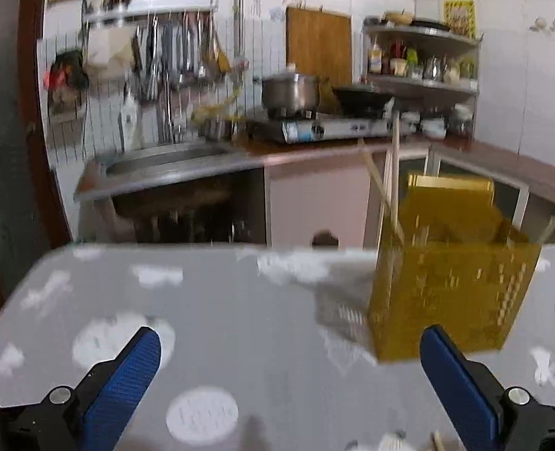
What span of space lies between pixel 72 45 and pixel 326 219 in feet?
4.496

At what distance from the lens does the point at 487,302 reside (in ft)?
0.801

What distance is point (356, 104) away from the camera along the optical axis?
4.552 feet

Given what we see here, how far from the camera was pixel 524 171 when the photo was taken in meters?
1.038

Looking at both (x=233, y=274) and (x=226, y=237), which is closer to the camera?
(x=233, y=274)

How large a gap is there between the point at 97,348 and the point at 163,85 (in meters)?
1.170

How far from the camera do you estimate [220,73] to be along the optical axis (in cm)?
131.1

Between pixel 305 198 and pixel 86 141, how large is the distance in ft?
3.270

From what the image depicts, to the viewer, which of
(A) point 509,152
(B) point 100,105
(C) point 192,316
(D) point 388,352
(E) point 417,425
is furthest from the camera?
(A) point 509,152

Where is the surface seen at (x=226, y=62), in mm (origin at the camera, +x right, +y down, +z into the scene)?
(-234, -744, 1303)

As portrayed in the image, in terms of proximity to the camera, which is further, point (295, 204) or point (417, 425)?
point (295, 204)

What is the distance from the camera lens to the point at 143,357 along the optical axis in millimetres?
92

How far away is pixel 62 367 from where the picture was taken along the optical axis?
0.248 m

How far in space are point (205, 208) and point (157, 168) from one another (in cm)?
22.4

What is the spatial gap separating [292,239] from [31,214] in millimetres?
1239

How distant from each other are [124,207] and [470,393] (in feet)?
3.450

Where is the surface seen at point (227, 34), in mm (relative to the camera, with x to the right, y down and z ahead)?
(-243, -911, 1300)

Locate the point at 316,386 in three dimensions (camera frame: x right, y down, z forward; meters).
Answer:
(0.034, 0.142, 0.254)

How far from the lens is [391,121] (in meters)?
1.346

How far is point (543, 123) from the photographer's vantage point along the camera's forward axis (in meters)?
1.226

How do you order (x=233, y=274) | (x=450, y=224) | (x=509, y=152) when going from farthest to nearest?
(x=509, y=152)
(x=233, y=274)
(x=450, y=224)

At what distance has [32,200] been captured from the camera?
1.155 meters

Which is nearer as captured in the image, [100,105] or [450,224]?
[450,224]
